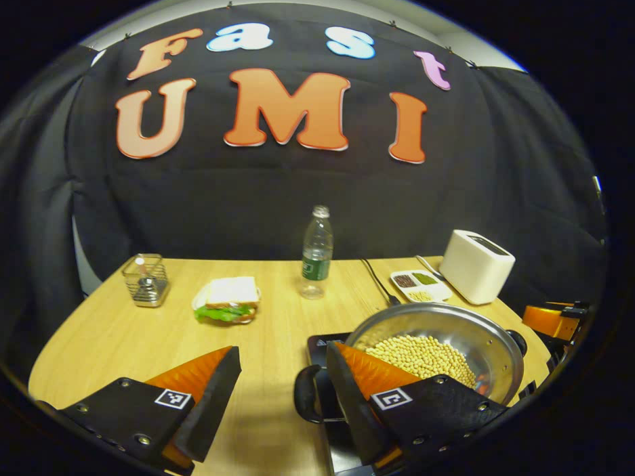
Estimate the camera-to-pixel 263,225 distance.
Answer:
The depth is 63.9 cm.
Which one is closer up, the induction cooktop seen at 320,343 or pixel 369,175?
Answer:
Looks like the induction cooktop seen at 320,343.
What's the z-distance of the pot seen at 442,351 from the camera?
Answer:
Depth: 25.2 cm.
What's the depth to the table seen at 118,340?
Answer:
22.1 cm or so.
